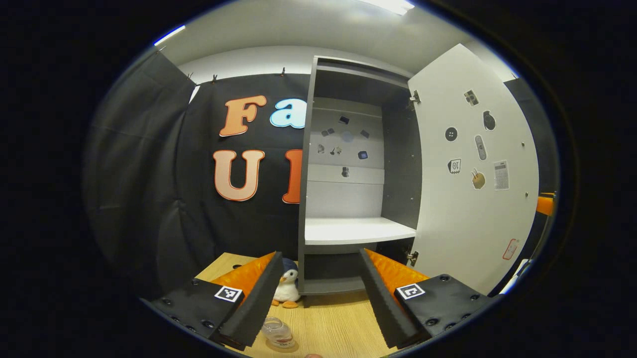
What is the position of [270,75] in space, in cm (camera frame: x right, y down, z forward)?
(-32.2, -82.4, 82.3)

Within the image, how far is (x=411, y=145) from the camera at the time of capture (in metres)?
0.461

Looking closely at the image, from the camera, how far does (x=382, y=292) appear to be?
0.226 ft

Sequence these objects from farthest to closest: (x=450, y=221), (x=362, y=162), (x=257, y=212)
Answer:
(x=257, y=212)
(x=362, y=162)
(x=450, y=221)

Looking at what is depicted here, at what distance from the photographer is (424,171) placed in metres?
0.388

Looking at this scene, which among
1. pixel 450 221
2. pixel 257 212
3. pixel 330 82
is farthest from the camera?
pixel 257 212

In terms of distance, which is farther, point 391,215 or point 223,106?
point 223,106

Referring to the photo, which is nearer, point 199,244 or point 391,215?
point 391,215

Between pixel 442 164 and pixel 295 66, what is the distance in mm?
1161

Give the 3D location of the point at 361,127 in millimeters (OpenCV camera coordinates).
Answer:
(198, -275, 659)

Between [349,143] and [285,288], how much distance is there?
669 millimetres

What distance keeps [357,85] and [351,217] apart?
60.2cm

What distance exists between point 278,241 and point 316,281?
1.287 ft

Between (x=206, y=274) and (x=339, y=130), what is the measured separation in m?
0.958

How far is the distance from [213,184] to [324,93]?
770 mm

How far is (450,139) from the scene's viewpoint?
27.8cm

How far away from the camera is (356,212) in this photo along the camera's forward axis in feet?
2.075

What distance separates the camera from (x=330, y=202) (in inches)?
24.52

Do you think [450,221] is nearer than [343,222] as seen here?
Yes

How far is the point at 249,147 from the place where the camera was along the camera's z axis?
2.509ft

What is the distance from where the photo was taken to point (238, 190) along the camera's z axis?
2.436ft

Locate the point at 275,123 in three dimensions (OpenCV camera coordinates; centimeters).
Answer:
(-22.6, -36.0, 79.1)

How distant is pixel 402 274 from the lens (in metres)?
0.085
